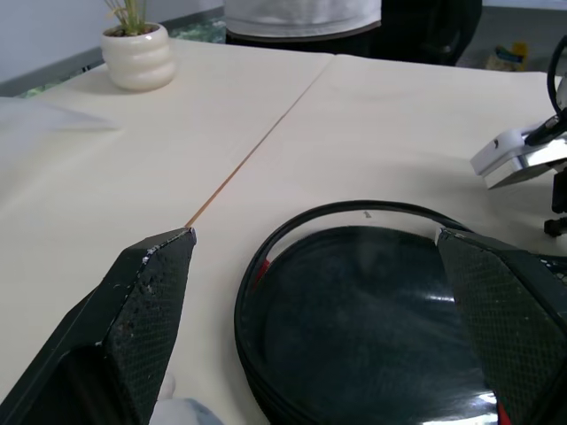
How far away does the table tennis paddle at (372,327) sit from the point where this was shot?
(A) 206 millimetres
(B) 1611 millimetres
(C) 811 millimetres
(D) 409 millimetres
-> A
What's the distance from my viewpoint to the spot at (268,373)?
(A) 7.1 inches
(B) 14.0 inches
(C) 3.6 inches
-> A
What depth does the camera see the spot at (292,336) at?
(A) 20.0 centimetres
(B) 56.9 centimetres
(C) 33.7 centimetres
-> A
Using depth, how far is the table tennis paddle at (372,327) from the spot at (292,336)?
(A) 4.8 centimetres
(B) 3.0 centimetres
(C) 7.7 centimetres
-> A
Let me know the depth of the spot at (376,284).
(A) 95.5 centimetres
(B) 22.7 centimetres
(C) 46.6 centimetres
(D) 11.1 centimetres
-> B
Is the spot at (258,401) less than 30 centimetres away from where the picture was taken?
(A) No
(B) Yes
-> B
